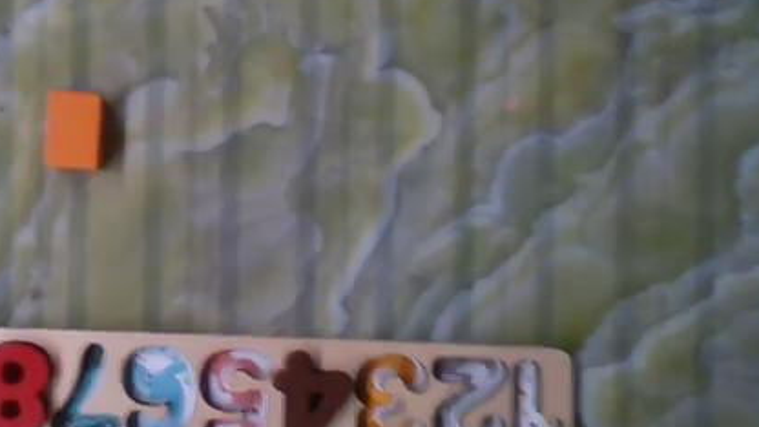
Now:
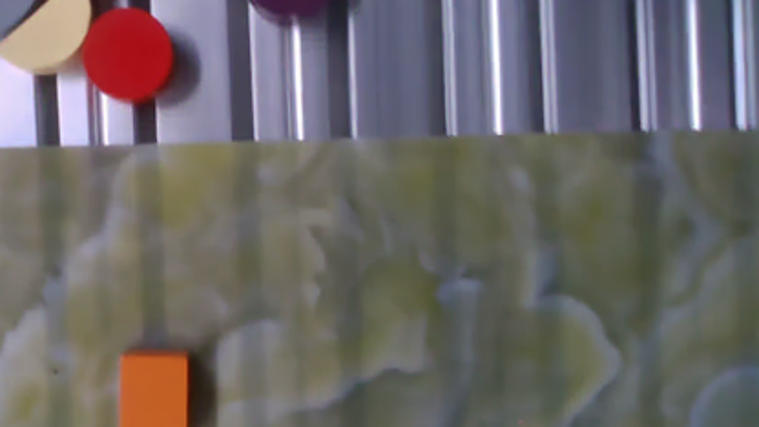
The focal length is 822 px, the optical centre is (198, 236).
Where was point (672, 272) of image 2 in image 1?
[486, 55]
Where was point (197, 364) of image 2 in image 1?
[111, 110]
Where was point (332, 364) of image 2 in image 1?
[217, 116]
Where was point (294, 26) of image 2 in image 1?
out of view
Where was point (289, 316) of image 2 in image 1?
[185, 77]
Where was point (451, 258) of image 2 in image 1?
[313, 36]
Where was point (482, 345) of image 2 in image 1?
[333, 106]
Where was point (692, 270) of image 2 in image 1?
[502, 55]
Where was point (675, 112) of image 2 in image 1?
out of view
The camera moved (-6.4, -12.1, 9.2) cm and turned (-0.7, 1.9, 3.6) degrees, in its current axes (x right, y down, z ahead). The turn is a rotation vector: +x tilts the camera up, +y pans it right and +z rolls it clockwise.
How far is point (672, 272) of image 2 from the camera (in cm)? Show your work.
In image 1: (486, 55)
Lens distortion: small
Corrected for the turn = (486, 55) rotated by (0.7, -1.9, -3.6) degrees = (444, 30)
Disparity in y = 30 - 272 = -242 px
Pixels from centre = 30 - 236 = -206 px
Depth = (focal length · move down - pixels from centre · move ahead) / disparity = (822 · (-12.1) - (-206) · 9.2) / (-242) = (-9946.2 - (-1895.2)) / (-242) = -8051 / (-242) = 33.3 cm
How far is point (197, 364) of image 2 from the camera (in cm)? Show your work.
In image 1: (111, 110)
Lens distortion: small
Corrected for the turn = (111, 110) rotated by (0.7, -1.9, -3.6) degrees = (75, 106)
Disparity in y = 106 - 364 = -258 px
Pixels from centre = 106 - 236 = -130 px
Depth = (focal length · move down - pixels from centre · move ahead) / disparity = (822 · (-12.1) - (-130) · 9.2) / (-258) = (-9946.2 - (-1196)) / (-258) = -8750.2 / (-258) = 33.9 cm
